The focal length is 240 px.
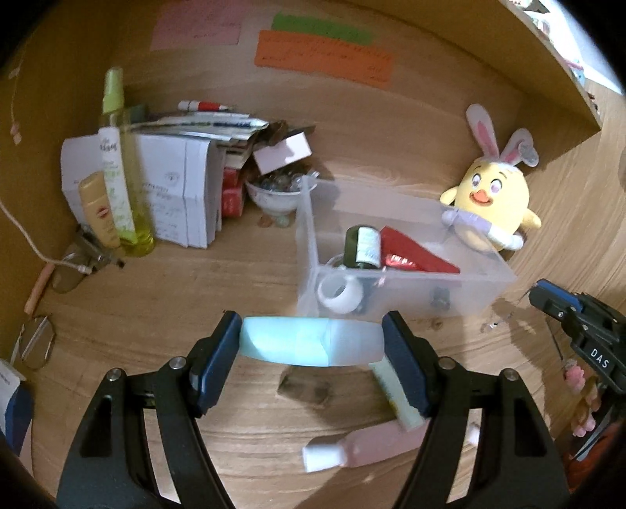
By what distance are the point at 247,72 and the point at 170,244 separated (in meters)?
0.266

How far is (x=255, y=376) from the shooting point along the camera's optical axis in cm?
17.2

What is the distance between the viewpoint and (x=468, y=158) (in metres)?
0.390

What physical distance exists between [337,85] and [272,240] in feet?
0.830

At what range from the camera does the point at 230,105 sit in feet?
0.976

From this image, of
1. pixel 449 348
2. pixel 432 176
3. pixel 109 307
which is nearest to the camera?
pixel 109 307

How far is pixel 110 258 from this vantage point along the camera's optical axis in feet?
0.715

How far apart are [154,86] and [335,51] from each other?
28.3 cm

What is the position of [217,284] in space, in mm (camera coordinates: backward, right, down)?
(-236, -99, 33)

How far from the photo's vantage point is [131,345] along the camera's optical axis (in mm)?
159

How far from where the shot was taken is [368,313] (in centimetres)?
22.3

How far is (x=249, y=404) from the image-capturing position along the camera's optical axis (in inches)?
6.01

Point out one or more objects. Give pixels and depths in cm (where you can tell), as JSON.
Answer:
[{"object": "pink bottle", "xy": [360, 448], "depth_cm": 12.5}, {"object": "clear bin", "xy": [395, 251]}, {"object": "table", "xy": [196, 298], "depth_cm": 21.7}, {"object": "dark bottle", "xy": [362, 245], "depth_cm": 24.4}, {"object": "pale blue tube", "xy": [311, 347], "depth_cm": 10.3}, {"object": "red box", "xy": [415, 255], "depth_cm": 28.7}]

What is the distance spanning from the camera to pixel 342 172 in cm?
39.6

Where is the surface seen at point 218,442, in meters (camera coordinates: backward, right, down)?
(-0.123, -0.067, 0.136)

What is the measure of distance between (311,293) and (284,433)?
0.369 ft

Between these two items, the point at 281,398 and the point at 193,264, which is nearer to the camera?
the point at 281,398

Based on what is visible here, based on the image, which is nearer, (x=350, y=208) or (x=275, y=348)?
(x=275, y=348)
